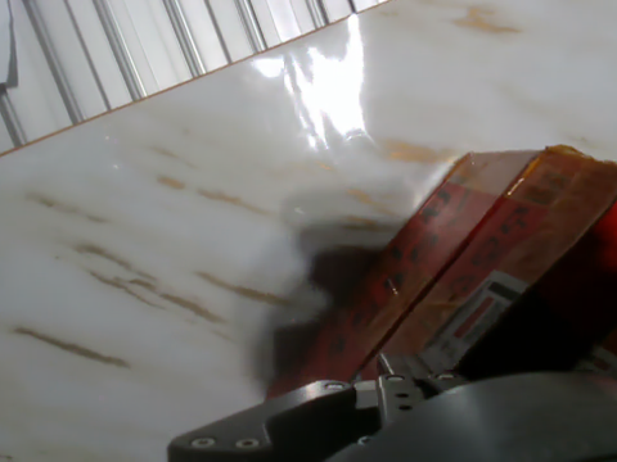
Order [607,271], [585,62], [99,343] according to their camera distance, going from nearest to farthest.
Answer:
[607,271] < [585,62] < [99,343]

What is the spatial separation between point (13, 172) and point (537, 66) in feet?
1.206

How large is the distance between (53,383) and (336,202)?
24.5 cm

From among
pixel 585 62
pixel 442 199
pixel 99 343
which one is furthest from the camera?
pixel 99 343

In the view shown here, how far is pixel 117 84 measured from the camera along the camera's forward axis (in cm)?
40.1

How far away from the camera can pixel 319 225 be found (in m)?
0.409

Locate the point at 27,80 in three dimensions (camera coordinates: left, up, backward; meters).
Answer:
(0.194, 0.104, -0.401)

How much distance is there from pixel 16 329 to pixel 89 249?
81 millimetres

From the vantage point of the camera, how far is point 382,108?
399 millimetres

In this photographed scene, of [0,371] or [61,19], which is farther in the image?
[0,371]

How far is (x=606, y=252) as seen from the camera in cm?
25.5

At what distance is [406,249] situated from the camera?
35.4 cm

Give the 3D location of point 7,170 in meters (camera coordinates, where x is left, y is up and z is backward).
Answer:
(0.211, 0.043, -0.407)

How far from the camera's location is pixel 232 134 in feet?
1.320

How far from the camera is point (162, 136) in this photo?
403 mm

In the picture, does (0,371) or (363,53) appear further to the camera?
(0,371)

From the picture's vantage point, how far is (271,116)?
1.315 ft

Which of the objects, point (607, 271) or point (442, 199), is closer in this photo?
point (607, 271)

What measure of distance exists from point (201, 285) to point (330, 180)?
0.119 meters

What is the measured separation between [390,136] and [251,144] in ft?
0.315

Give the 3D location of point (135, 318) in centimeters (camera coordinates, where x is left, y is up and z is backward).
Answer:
(12.5, -6.4, -41.9)

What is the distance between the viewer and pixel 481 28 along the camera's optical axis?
39.2 cm

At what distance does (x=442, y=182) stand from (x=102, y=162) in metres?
0.236
